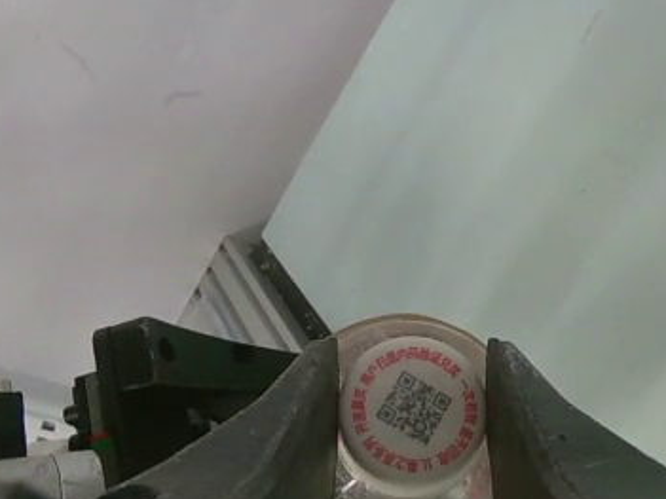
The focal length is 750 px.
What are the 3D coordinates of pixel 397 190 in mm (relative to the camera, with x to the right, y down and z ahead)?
(56, -50, 630)

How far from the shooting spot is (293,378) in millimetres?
121

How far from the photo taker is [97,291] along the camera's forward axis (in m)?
0.809

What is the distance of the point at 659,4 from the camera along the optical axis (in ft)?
1.538

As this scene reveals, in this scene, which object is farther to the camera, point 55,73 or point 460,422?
point 55,73

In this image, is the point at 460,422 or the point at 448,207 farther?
the point at 448,207

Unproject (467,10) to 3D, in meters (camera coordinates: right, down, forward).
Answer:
(0.114, -0.202, 0.623)

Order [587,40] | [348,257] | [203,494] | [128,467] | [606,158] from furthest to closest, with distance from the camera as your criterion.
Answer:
1. [348,257]
2. [587,40]
3. [606,158]
4. [128,467]
5. [203,494]

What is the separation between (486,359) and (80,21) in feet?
2.055

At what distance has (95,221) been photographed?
0.768 metres

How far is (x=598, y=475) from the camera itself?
78mm

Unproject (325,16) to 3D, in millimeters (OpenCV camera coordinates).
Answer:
(-6, -233, 755)

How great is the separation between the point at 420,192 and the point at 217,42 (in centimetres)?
26.4

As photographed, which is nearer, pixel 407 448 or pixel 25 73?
pixel 407 448

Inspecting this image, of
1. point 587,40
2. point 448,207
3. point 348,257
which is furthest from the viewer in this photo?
point 348,257

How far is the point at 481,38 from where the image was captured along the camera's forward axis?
60.0 cm

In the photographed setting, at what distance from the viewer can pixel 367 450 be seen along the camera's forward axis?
12.8 cm

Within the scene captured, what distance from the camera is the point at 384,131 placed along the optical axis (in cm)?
66.9

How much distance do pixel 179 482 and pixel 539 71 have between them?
0.512 metres

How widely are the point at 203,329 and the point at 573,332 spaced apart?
464 millimetres

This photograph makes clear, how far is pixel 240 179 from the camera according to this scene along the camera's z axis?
31.84 inches

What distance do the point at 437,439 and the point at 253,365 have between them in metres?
0.141

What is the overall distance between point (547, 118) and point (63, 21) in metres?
0.420
